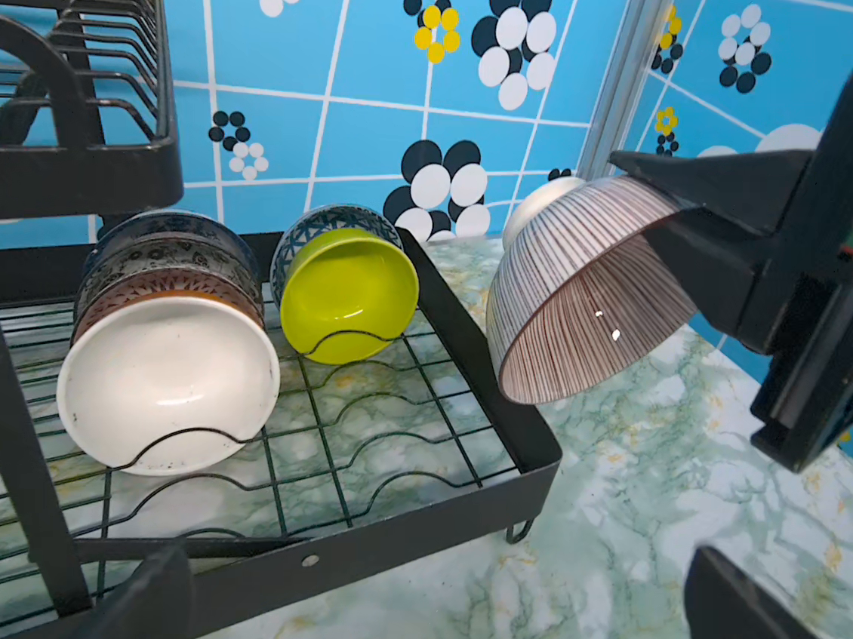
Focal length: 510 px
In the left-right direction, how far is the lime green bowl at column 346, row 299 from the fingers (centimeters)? Left: 7.1 cm.
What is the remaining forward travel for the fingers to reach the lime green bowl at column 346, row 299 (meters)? About 0.330 m.
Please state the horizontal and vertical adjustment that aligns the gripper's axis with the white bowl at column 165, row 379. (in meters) Left: 0.176 m and down: 0.116 m.
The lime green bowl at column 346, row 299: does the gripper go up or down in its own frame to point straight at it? Down.
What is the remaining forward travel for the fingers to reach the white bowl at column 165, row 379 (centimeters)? About 21.6 cm.
